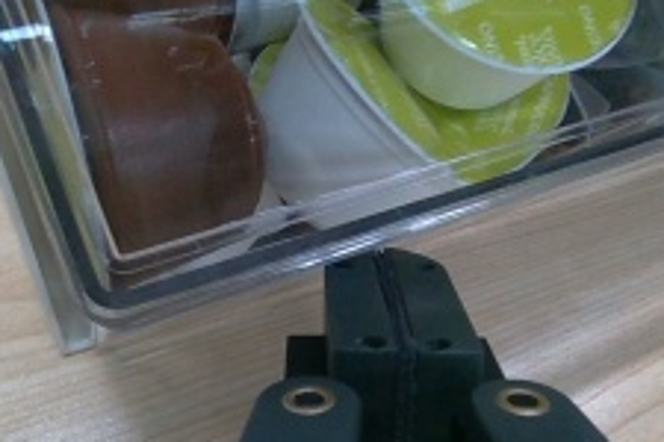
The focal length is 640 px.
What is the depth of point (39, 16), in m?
0.088
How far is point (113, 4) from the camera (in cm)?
11.7
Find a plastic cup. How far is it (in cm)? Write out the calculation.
Location: (491, 25)
Edges: (382, 33), (621, 33)
Size in the image = 621 - 382 = 239 px
True size ≈ 4.6 cm
Depth = focal length × true size / size in the image = 640 × 4.6 / 239 = 12.3 cm
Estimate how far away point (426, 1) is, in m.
0.116
